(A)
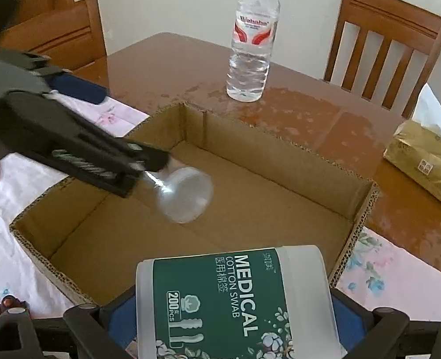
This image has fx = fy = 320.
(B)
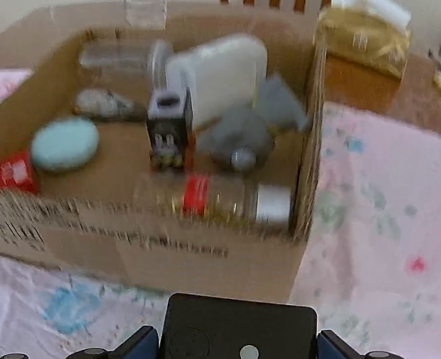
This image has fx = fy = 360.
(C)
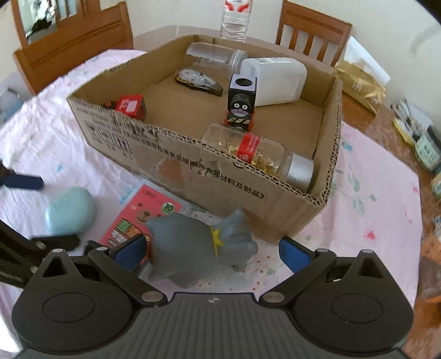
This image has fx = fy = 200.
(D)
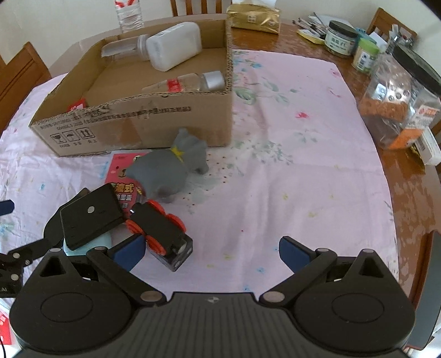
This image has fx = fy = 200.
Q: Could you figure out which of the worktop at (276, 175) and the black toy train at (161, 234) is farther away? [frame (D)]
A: That's the worktop.
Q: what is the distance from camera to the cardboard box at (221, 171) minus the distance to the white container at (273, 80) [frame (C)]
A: Close to -9.1 cm.
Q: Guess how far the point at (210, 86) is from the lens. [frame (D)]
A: It's 20.2 cm away.
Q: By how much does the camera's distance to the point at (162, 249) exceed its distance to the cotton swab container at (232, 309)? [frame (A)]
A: The gap is 19.8 cm.
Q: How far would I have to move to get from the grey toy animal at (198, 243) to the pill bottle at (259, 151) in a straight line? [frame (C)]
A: approx 7.9 cm
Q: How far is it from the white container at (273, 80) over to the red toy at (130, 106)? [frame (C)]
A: ~16.9 cm
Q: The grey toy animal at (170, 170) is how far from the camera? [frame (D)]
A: Close to 17.7 cm.
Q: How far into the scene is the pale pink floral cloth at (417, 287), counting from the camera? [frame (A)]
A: Roughly 29.6 cm.
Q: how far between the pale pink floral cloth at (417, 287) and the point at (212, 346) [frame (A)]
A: approx 29.4 cm
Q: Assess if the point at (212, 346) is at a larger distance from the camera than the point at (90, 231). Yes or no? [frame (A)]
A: No.
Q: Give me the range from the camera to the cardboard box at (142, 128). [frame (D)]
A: 19.6 cm or so.
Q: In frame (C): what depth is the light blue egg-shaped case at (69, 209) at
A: 15.5 cm.
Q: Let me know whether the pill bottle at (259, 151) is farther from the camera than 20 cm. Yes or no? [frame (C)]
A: No.
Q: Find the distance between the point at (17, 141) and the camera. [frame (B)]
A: It's roughly 29.2 cm from the lens.
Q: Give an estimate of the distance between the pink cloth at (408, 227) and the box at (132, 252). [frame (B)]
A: It comes to 21.1 cm.
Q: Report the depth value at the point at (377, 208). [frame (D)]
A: I'd say 18.9 cm.
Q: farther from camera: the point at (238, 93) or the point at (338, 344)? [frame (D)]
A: Farther: the point at (238, 93)
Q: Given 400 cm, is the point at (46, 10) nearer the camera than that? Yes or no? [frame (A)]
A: Yes.
